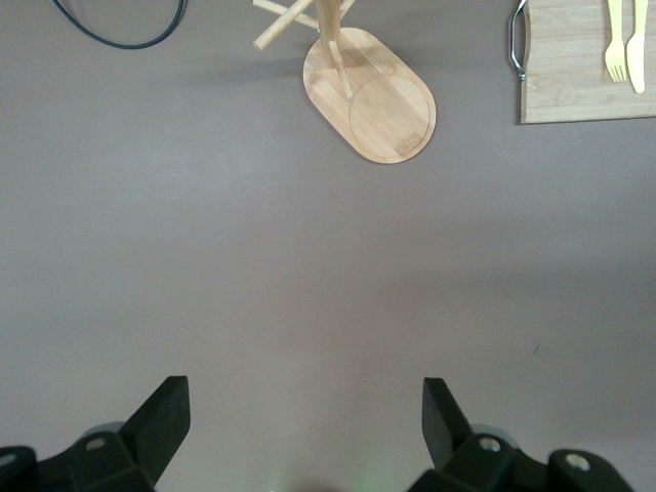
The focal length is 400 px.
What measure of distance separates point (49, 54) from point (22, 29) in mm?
50

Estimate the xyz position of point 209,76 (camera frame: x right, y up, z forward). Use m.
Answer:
(-0.182, 0.261, 0.592)

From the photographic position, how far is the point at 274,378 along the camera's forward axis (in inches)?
26.14

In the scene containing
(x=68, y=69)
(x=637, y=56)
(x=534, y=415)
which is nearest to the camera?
(x=637, y=56)

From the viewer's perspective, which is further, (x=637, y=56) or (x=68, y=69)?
(x=68, y=69)

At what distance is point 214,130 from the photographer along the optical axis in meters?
0.604

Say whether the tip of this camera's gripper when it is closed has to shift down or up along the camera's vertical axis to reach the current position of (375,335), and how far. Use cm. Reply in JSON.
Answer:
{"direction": "down", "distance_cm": 7.7}

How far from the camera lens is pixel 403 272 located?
24.89 inches

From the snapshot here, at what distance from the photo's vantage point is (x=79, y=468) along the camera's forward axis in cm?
9.6

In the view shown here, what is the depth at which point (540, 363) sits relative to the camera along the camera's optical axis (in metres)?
0.651

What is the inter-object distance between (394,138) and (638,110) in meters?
0.354

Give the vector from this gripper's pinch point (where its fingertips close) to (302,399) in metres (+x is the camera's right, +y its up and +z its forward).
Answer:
(-0.037, -0.189, 0.505)

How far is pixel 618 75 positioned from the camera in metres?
0.563

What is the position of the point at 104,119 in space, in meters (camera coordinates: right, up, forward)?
(-0.349, 0.201, 0.605)

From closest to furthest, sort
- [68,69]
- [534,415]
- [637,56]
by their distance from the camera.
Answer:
[637,56], [68,69], [534,415]

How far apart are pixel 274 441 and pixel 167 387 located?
61.4 centimetres

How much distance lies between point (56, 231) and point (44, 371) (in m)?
0.245

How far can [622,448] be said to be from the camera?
0.670m

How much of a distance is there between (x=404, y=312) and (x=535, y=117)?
13.85 inches

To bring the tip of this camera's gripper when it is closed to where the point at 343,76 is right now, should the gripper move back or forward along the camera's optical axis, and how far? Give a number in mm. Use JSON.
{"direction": "forward", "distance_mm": 372}

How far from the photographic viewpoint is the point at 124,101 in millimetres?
600

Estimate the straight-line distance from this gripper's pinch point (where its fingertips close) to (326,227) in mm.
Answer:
470

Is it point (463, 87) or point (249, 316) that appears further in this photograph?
point (249, 316)

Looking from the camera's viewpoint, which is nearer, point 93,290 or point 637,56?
point 637,56

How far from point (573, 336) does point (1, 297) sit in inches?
37.12

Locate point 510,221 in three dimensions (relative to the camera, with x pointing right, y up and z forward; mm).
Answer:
(280, 44, 617)

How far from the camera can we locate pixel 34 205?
626 mm
